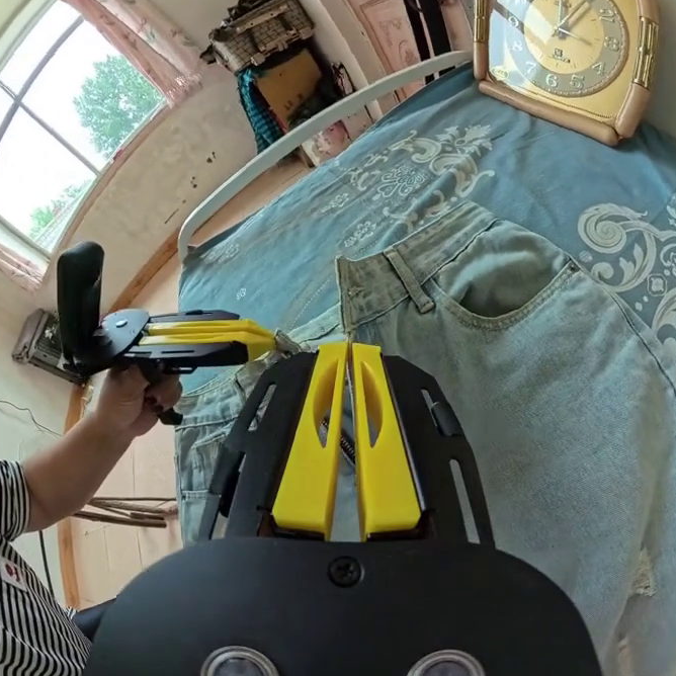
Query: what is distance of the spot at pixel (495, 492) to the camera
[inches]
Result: 6.8 in
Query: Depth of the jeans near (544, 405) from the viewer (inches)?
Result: 7.1 in
